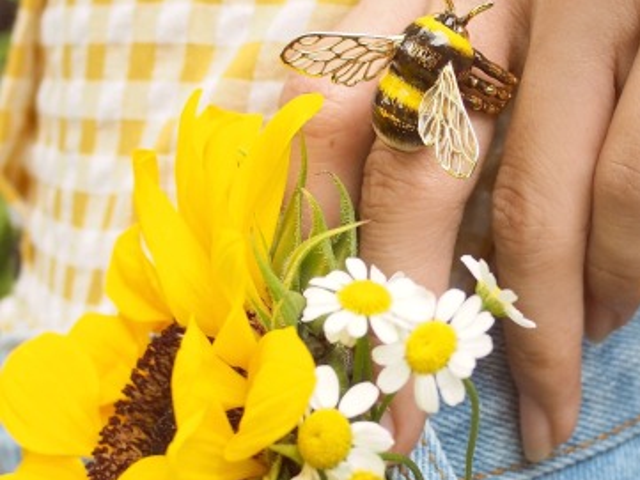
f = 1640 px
### What's the camera's distance to the bee-shaped ring at <415, 82> (inches)?
10.5 inches

### Checking: how far is the sunflower center at <132, 429> from my camera right now (inches)?
11.0 inches

